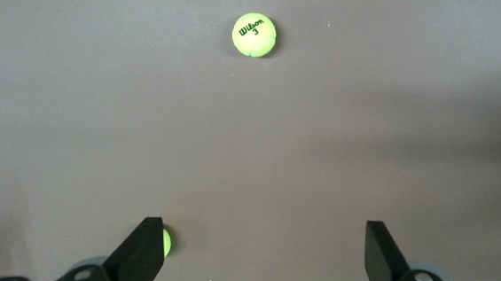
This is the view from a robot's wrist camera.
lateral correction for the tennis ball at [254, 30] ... left
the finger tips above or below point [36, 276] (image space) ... above
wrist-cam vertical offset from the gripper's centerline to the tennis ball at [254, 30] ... up: 5.9 inches
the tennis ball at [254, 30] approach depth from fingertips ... 14.5 inches
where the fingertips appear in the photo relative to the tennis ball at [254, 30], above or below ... below
